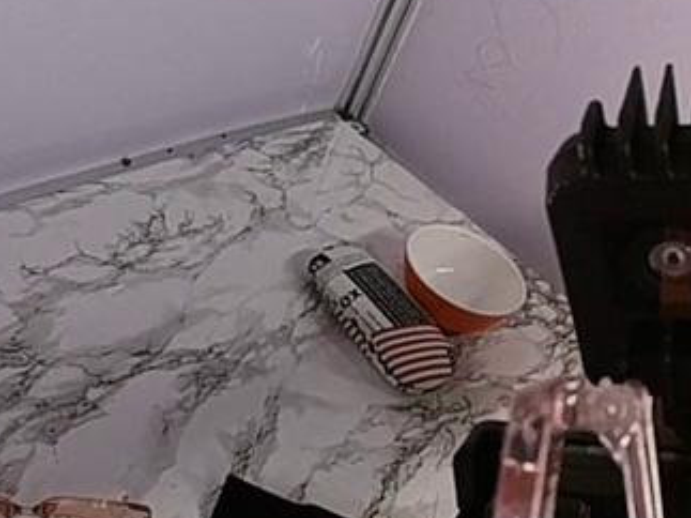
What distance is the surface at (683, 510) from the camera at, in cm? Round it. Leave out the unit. 12
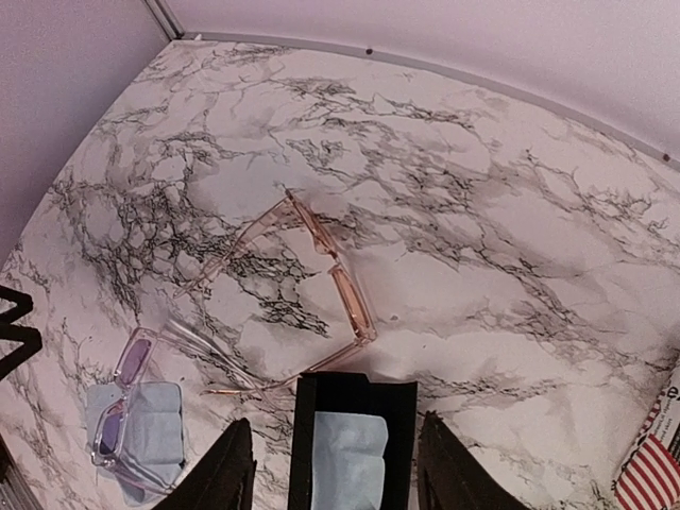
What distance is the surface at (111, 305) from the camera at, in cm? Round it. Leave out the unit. 36
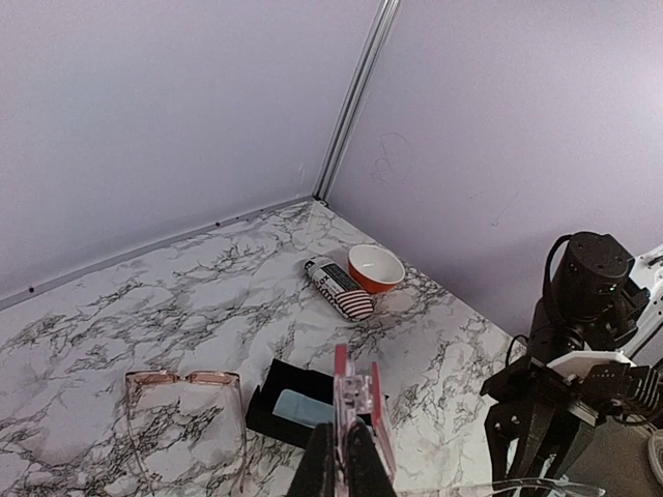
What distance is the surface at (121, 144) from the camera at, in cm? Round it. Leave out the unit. 45
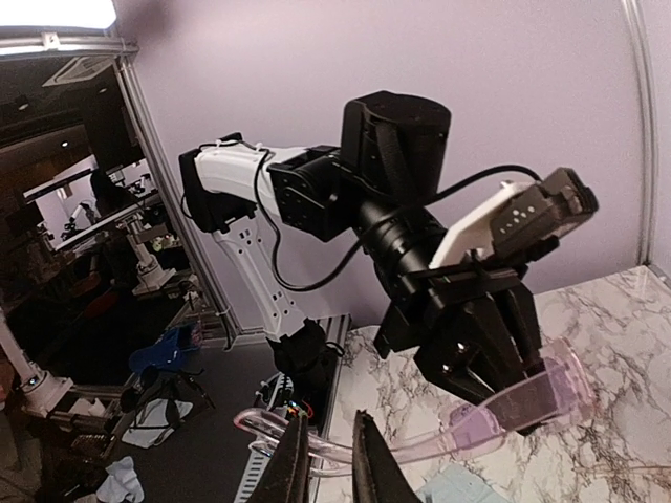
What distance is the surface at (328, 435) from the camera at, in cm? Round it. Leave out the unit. 52
